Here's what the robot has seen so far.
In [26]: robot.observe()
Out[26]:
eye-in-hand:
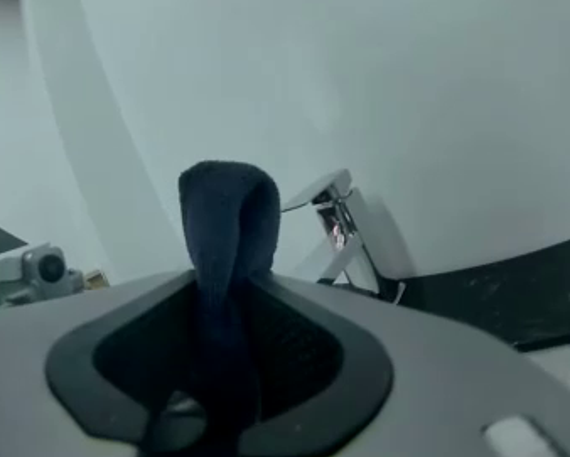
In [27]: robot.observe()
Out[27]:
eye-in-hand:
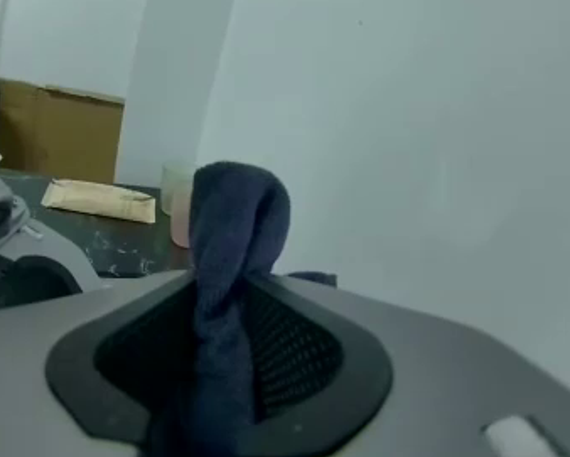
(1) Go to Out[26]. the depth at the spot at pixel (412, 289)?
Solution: Approximately 31.4 centimeters.
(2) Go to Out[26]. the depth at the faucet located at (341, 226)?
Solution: Approximately 28.0 centimeters.
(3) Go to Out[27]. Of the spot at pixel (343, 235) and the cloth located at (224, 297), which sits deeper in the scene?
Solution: The spot at pixel (343, 235).
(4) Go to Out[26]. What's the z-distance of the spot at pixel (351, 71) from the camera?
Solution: Approximately 26.2 centimeters.
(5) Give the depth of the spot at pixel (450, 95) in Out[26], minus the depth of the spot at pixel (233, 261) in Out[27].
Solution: 11.5 centimeters.
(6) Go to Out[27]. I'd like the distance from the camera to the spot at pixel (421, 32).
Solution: Approximately 15.9 centimeters.
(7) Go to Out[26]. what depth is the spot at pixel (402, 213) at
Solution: Approximately 32.0 centimeters.
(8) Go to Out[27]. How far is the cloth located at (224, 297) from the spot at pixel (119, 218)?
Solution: Approximately 41.3 centimeters.
